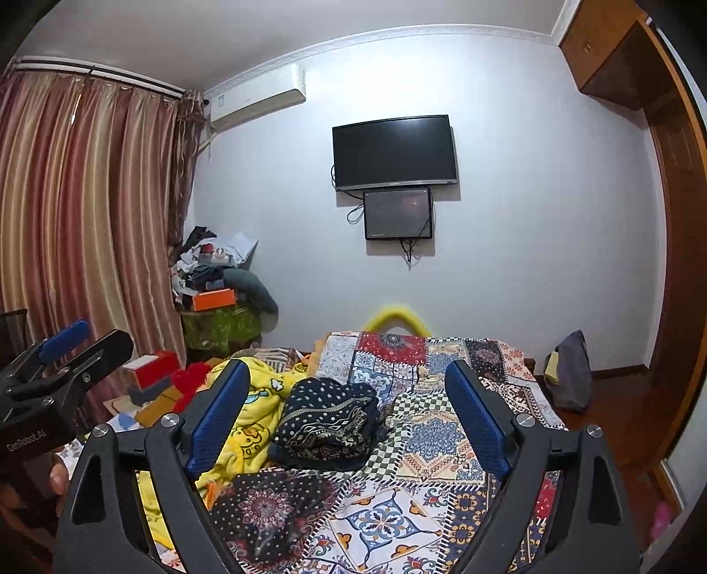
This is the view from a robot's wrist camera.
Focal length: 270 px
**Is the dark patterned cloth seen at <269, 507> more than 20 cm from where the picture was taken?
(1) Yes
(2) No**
(1)

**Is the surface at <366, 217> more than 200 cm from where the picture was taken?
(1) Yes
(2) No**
(2)

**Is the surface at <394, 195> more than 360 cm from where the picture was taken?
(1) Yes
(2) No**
(2)

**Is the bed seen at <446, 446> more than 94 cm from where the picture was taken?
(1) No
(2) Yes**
(1)

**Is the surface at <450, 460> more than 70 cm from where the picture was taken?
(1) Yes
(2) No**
(2)

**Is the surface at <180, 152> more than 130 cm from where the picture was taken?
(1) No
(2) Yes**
(2)

